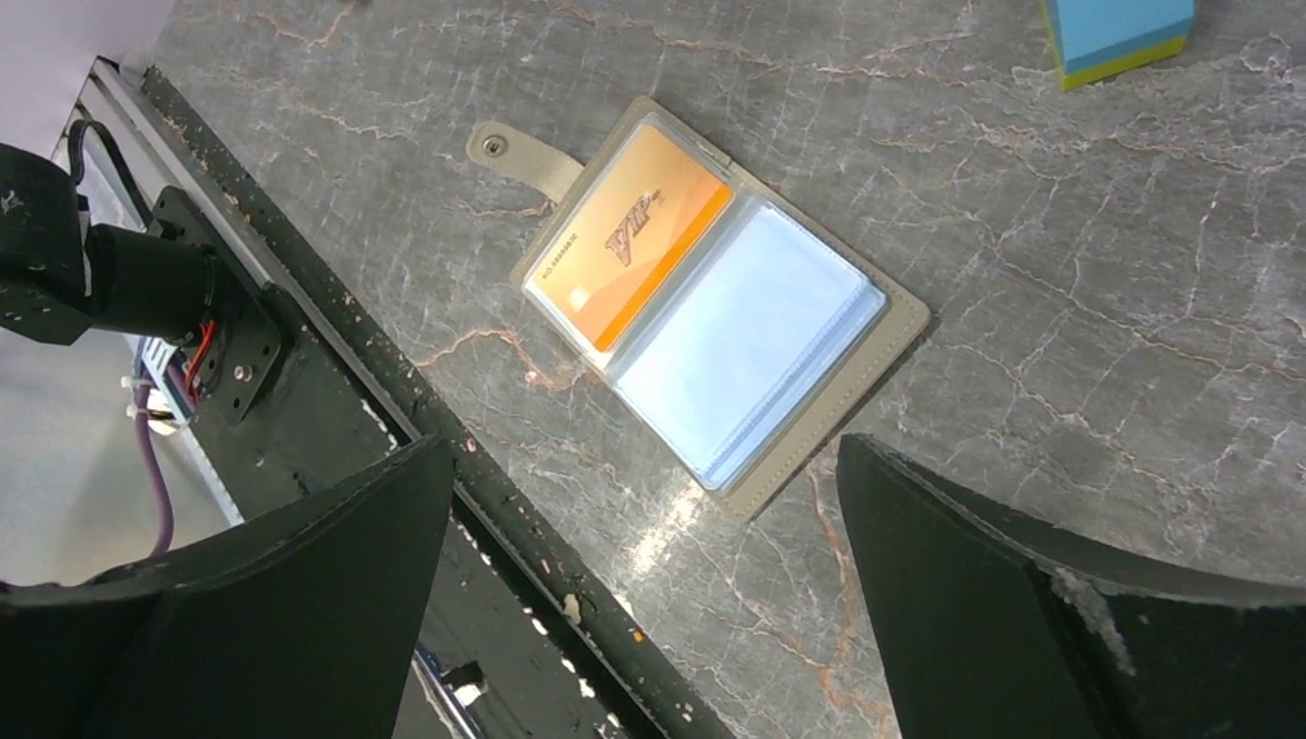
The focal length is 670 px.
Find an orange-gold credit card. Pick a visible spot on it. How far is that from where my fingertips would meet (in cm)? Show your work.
Where the fingertips would meet: pixel (644, 448), depth ≈ 14.9 cm
Orange-gold credit card: pixel (646, 214), depth ≈ 27.7 cm
Forward = object depth - fingertip depth = 27.7 - 14.9 = 12.8 cm
Right of the fingertips ≈ 0.0 cm
Down from the fingertips ≈ -8.3 cm
Distance = √(forward² + right² + down²) = √(12.8² + 0.0² + (-8.3)²) = 15.3 cm
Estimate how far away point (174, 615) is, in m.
0.063
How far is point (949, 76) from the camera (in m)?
0.235
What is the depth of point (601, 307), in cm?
28.2
